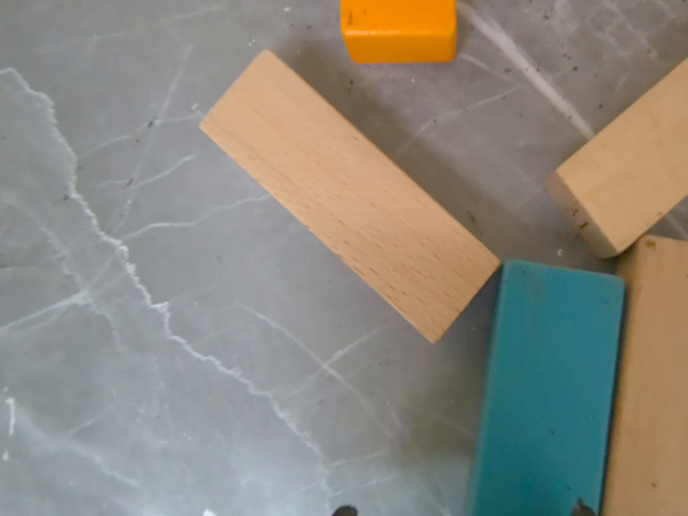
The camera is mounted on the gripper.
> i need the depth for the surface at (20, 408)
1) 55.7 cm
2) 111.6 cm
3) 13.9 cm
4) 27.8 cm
3)
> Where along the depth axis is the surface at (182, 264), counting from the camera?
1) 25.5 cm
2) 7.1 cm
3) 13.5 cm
3)
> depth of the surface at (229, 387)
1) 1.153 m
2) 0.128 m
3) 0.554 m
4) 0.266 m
2)
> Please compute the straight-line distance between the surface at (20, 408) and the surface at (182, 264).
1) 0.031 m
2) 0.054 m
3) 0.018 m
2)
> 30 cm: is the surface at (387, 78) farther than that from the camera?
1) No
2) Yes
1)
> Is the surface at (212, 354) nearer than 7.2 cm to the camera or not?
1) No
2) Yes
1)
